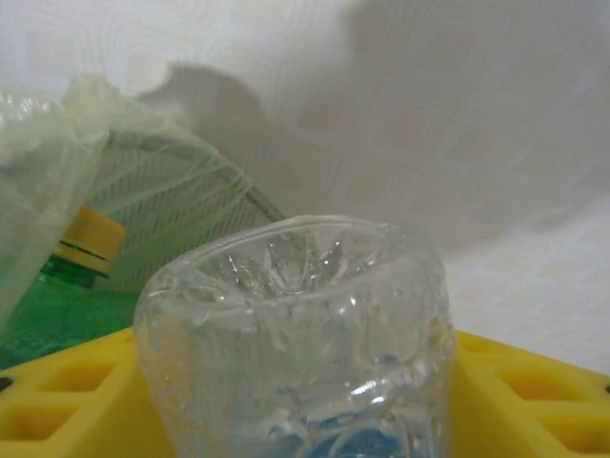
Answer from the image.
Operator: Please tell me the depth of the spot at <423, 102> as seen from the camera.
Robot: 8.1 in
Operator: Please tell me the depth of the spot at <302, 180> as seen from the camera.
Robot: 9.6 in
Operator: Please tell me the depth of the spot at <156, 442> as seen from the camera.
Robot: 2.9 in
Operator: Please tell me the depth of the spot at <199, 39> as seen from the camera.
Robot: 7.2 in
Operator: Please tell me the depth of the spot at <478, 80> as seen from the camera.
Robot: 7.8 in
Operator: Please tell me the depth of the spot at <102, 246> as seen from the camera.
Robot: 5.0 in
